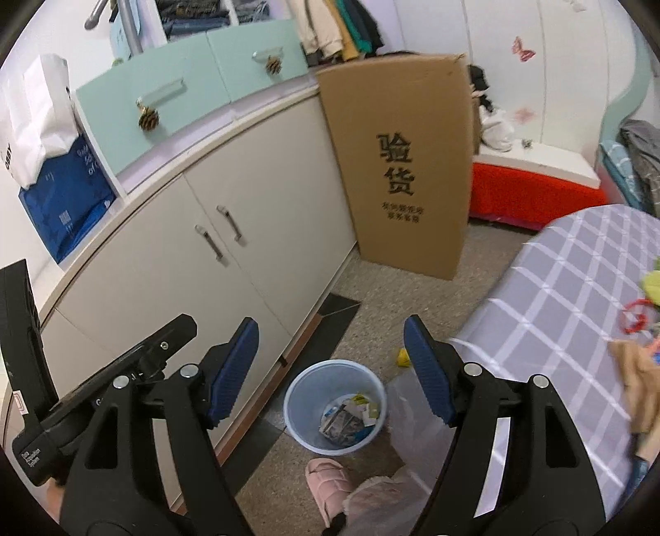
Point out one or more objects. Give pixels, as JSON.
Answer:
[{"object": "bed", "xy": [556, 297]}, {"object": "pink slipper", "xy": [327, 480]}]

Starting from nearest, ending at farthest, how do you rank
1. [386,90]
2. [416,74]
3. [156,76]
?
[156,76] → [416,74] → [386,90]

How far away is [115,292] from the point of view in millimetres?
351

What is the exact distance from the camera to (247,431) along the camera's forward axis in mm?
721

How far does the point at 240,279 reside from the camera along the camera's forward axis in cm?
63.5

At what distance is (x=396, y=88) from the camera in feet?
1.854

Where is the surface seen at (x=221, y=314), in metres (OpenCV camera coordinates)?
(-0.280, 0.158, 0.597)

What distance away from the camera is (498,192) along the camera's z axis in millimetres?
946

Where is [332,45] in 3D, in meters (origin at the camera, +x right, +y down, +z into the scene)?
(0.005, -0.745, 0.686)

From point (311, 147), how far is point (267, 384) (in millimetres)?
832

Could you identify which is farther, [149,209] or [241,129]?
[241,129]

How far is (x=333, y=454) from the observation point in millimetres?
426

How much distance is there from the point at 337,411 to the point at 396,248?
65.9cm

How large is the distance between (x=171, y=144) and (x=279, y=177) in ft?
1.030

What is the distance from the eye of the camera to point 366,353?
2.815 ft

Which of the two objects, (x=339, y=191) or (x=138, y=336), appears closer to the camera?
(x=138, y=336)

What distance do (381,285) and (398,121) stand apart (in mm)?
659

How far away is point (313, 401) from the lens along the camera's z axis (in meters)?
0.644
